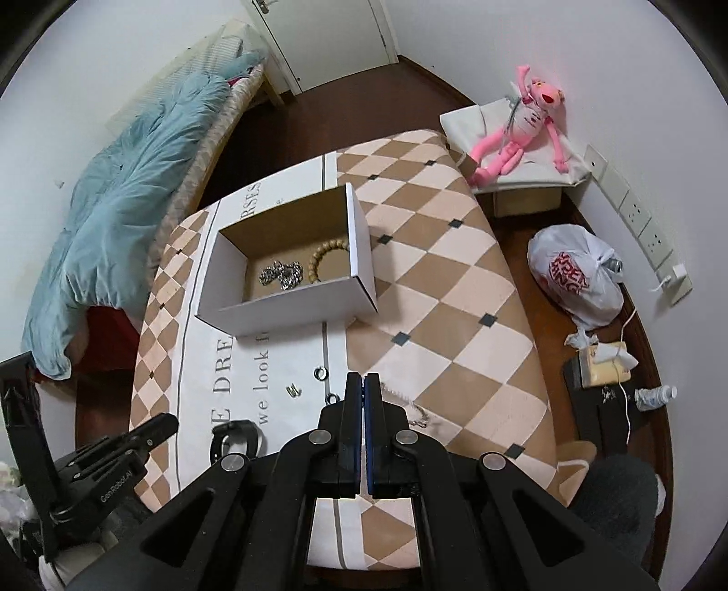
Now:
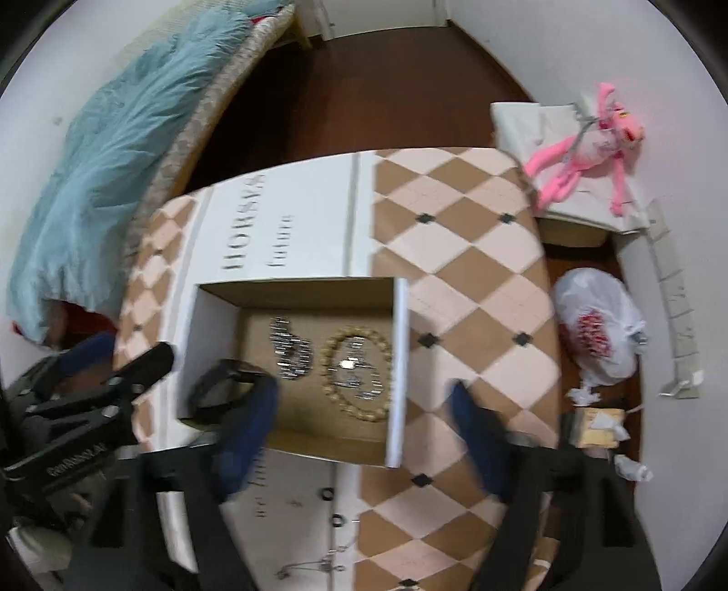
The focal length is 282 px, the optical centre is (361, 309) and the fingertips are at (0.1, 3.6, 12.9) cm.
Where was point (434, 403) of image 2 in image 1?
[397, 276]
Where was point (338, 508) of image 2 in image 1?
[332, 387]
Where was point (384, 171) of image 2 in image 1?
[343, 160]
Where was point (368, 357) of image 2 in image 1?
[343, 259]
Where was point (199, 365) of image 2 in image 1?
[217, 300]
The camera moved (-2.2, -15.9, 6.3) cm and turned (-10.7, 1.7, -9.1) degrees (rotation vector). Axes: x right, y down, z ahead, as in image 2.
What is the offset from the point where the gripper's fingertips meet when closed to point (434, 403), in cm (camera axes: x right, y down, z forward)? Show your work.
Match in image 1: (397, 276)
Lens distortion: small
Without the rotation = (397, 276) rotated by (10.7, -1.7, 9.1) degrees = (399, 227)
Disparity in y = 227 − 403 = -176 px
Pixels from centre = 227 − 309 = -82 px
Depth = (focal length × move down − pixels from centre × move ahead) ÷ disparity = (282 × (-15.9) − (-82) × 6.3) ÷ (-176) = (-4483.8 − (-516.6)) ÷ (-176) = -3967.2 ÷ (-176) = 22.5 cm
Right of the camera ≈ 6.2 cm
Down from the camera ≈ 8.0 cm
Offset = (right, down, depth) − fingertips = (6.2, 8.0, 22.5) − (0.1, 3.6, 12.9) = (6.1, 4.4, 9.6) cm
Between the fingers? no
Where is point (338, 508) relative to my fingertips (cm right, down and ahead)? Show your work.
Match in image 1: (332, 387)
Lens distortion: too large to triangulate
Depth ≈ 20.5 cm
Right of the camera ≈ -2.1 cm
Down from the camera ≈ 17.8 cm
Offset = (right, down, depth) − fingertips = (-2.1, 17.8, 20.5) − (0.1, 3.6, 12.9) = (-2.2, 14.2, 7.6) cm
Between the fingers? no
